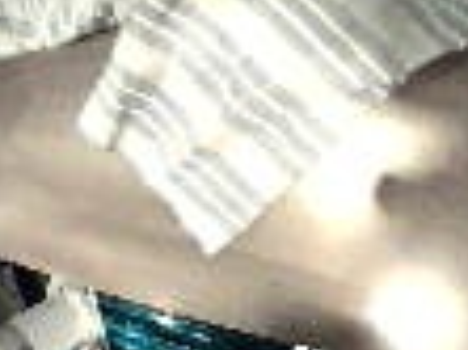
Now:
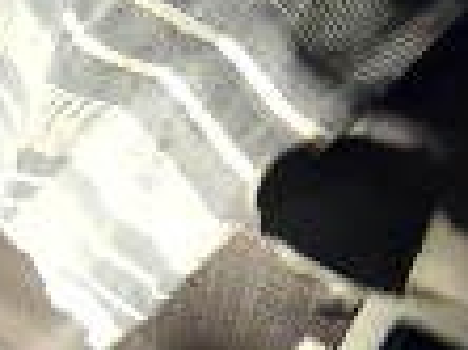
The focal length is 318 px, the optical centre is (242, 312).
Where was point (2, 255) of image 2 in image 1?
[137, 210]
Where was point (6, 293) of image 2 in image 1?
[129, 235]
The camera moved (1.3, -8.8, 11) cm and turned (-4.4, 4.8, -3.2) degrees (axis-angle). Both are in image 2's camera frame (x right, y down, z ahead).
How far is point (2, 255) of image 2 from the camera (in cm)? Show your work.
Match in image 1: (137, 210)
Lens distortion: too large to triangulate
Estimated depth ≈ 13.7 cm
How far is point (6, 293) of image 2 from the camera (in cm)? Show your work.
Match in image 1: (129, 235)
Lens distortion: too large to triangulate
Estimated depth ≈ 15.6 cm
